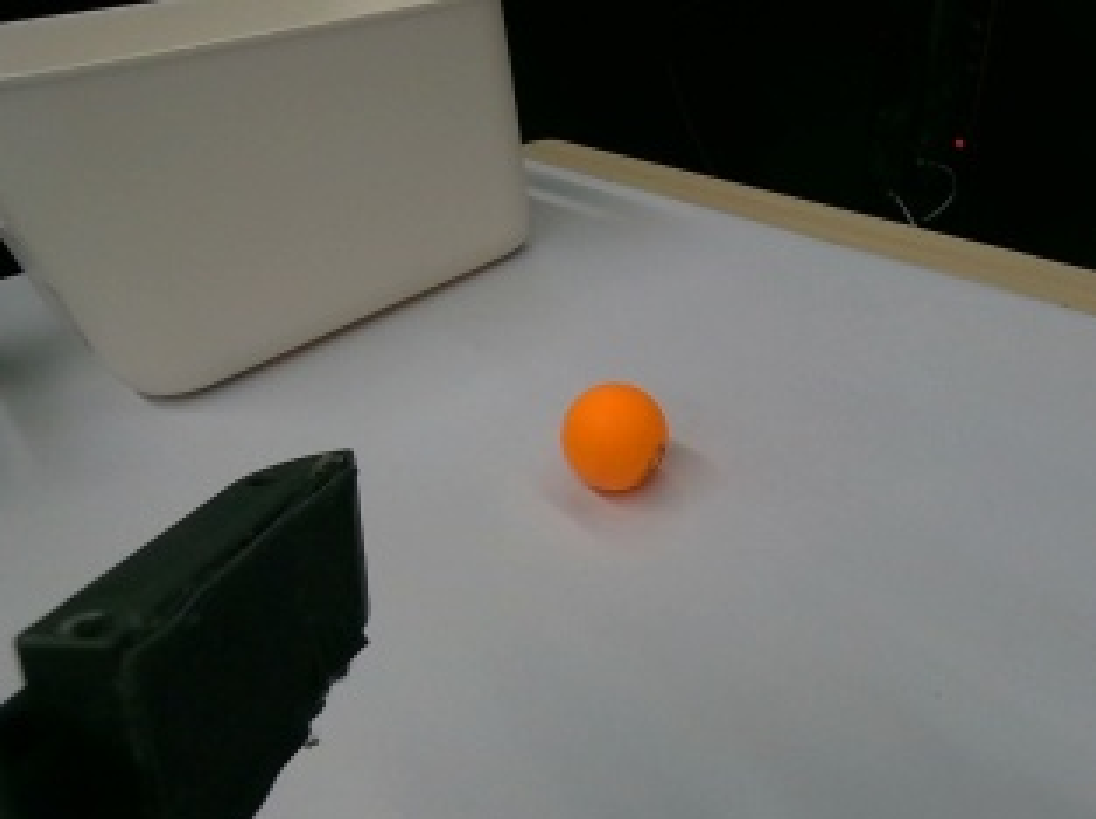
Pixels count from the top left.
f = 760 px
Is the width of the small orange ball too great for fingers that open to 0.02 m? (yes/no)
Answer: Yes.
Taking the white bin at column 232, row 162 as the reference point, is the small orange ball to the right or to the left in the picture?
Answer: Right.
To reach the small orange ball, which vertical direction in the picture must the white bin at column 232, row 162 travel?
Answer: Down.
